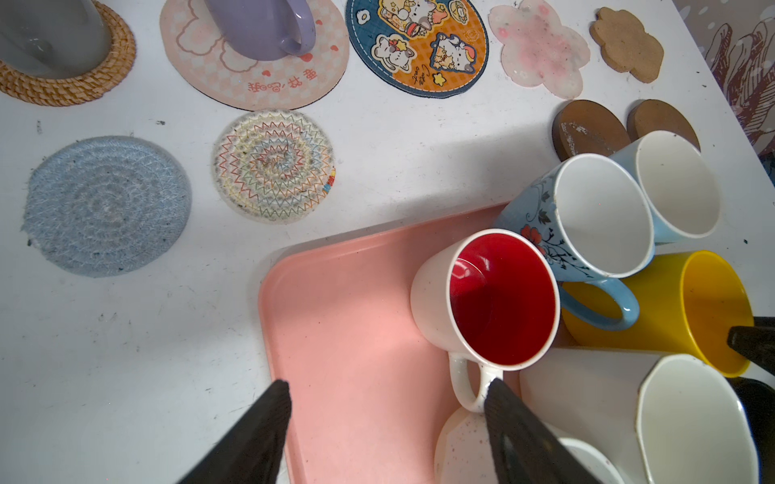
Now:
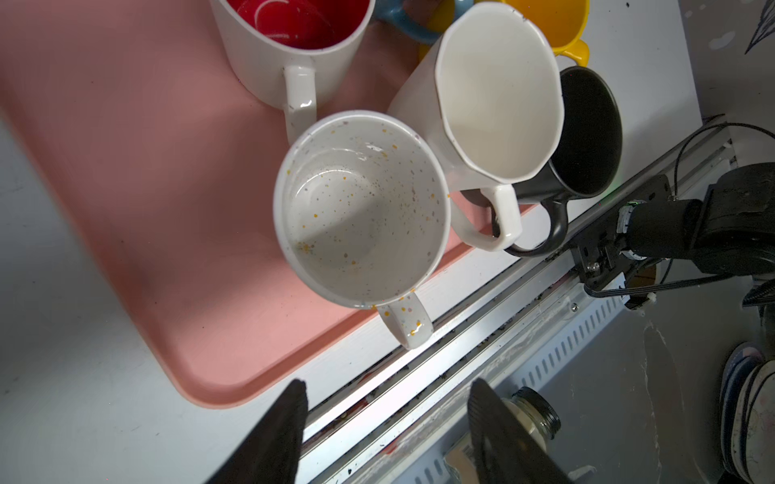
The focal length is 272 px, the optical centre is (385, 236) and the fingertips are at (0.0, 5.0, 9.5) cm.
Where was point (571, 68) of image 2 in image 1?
[745, 382]
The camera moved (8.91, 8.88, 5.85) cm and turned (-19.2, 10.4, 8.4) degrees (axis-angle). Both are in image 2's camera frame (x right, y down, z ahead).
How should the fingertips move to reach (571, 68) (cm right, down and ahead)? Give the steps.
Same point in image 1: (745, 382)
Lens distortion: small, but non-square pixels can throw off triangulation
Depth ≈ 17.6 cm
Right of the camera ≈ 12.1 cm
Down from the camera ≈ -10.2 cm
From the fingertips = (right, down, depth) − fingertips = (12.1, -10.2, 17.6) − (0.0, 5.0, 9.5) = (12.1, -15.2, 8.1) cm
Between the fingers? no
